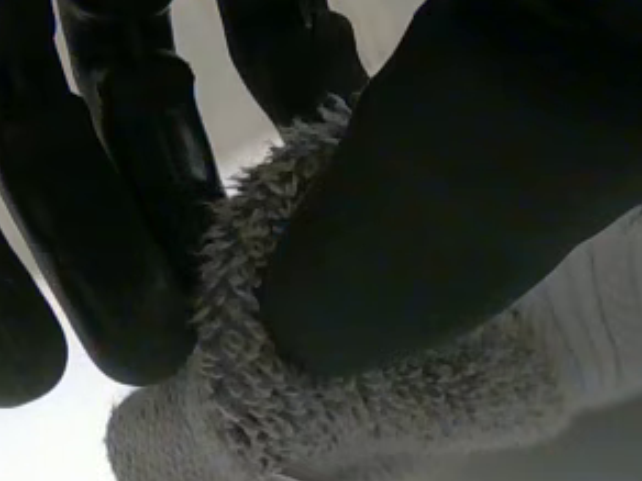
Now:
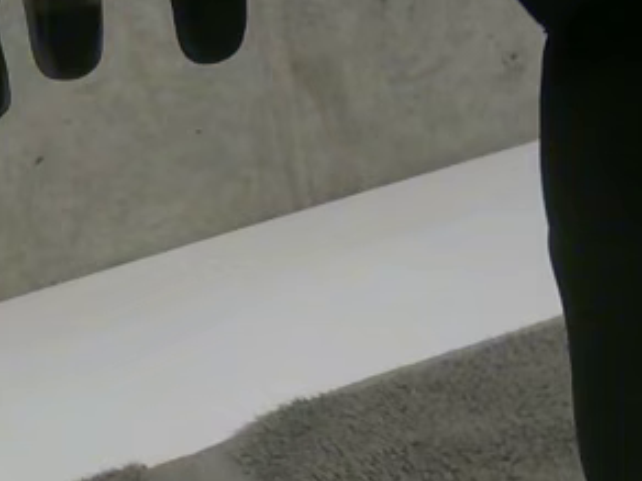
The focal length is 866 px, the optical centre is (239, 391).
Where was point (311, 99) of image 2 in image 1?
out of view
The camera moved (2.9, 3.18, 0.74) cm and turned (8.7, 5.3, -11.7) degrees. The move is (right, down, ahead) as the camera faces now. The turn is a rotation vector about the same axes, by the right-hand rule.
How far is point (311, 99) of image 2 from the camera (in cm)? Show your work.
In image 1: out of view, so can't triangulate
Estimated depth ≈ 72.5 cm
